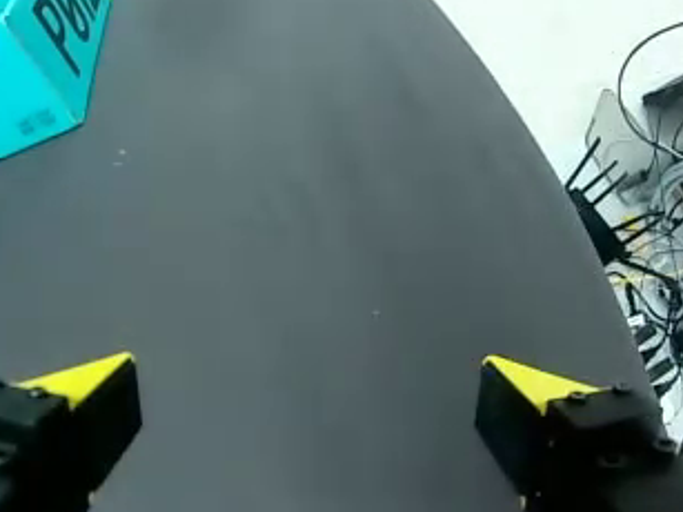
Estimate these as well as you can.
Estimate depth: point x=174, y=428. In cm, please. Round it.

29 centimeters

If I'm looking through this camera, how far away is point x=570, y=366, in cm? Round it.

28 centimeters

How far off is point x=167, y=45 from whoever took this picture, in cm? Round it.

47 centimeters

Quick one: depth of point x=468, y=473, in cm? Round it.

26 centimeters

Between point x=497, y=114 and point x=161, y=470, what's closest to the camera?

point x=161, y=470

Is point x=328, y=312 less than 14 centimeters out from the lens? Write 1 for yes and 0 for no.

0

